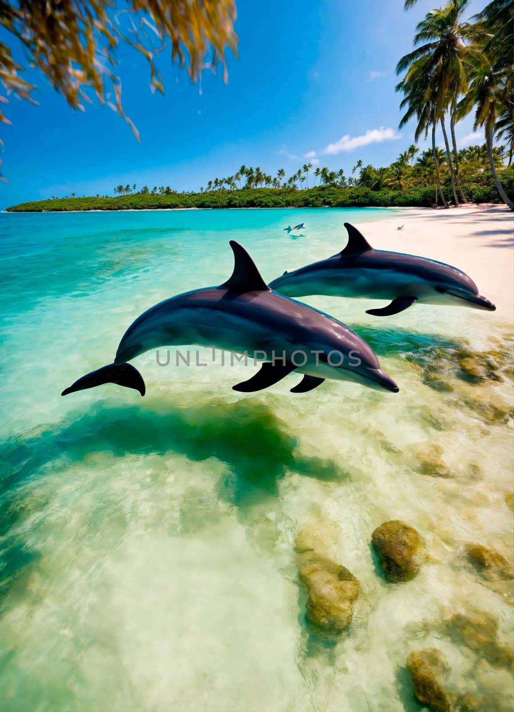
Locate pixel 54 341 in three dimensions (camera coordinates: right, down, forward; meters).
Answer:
(-4.59, -0.33, 7.32)

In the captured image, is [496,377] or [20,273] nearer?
[496,377]

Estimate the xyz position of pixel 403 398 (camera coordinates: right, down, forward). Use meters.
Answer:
(1.97, 0.57, 4.35)

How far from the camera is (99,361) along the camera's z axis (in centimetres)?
632

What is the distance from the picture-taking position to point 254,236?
2333cm

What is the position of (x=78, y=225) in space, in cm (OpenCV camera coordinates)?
(-2413, -1763, 4362)

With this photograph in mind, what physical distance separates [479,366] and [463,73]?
31.4 metres

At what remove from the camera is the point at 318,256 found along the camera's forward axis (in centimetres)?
1371

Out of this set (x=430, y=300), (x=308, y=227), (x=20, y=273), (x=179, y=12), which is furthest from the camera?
(x=308, y=227)

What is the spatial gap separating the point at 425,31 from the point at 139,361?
3748cm

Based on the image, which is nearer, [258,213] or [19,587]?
[19,587]

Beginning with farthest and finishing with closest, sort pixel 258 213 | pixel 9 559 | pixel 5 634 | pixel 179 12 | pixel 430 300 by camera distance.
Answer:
pixel 258 213 → pixel 430 300 → pixel 9 559 → pixel 5 634 → pixel 179 12

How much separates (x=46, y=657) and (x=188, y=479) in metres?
1.59

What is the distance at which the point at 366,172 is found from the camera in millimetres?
64125

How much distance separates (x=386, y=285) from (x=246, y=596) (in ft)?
14.1

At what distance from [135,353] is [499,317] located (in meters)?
6.87

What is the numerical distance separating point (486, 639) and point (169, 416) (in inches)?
145

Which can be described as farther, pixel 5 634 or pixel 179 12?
pixel 5 634

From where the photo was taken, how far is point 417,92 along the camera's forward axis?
3025 centimetres

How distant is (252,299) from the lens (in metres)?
3.23

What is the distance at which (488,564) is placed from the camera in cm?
238

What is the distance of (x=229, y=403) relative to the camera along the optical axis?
455 cm

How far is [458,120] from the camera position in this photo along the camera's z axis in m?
30.7
